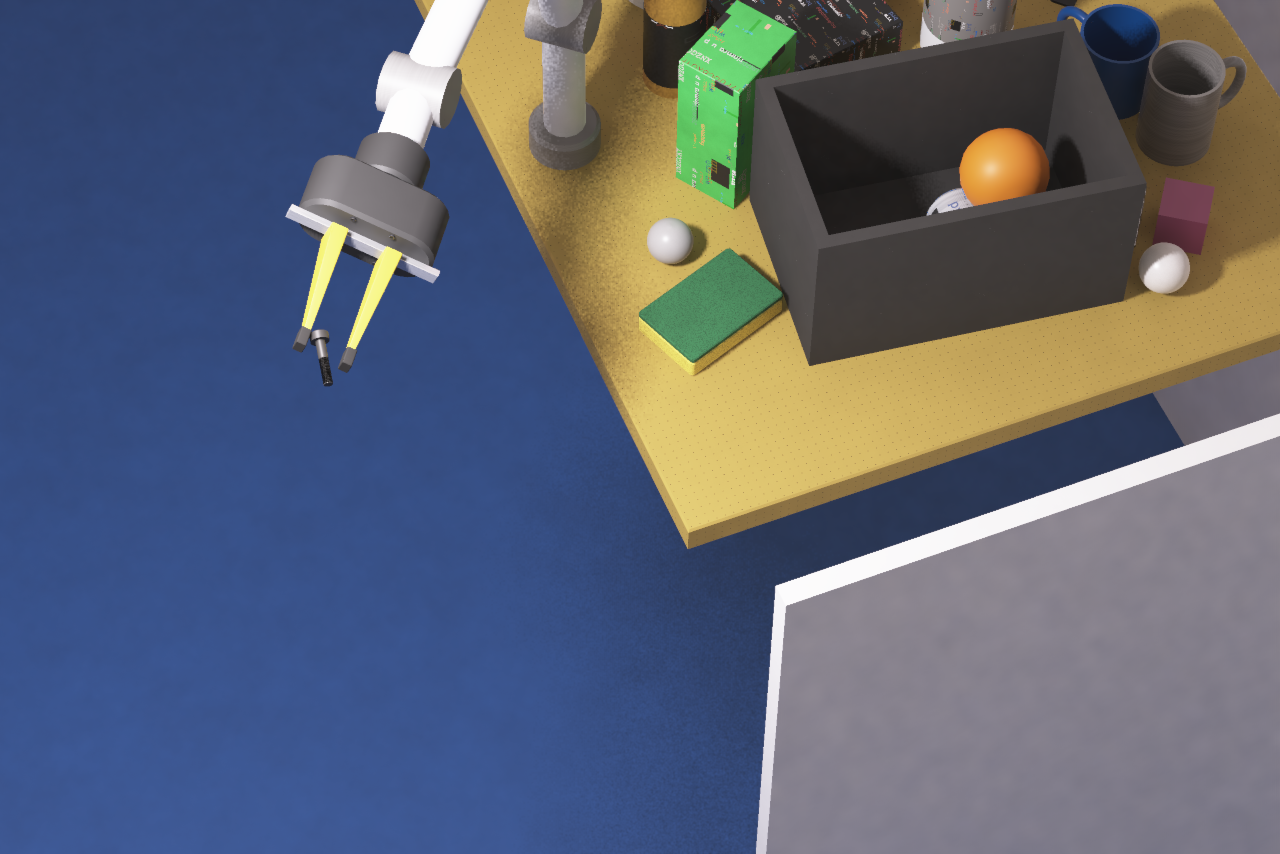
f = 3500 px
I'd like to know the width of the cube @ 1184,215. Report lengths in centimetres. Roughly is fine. 4
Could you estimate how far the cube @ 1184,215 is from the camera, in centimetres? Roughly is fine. 321
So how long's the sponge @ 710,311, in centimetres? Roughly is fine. 12
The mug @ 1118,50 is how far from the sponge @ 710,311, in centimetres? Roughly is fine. 51
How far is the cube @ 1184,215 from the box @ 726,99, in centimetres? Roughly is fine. 44
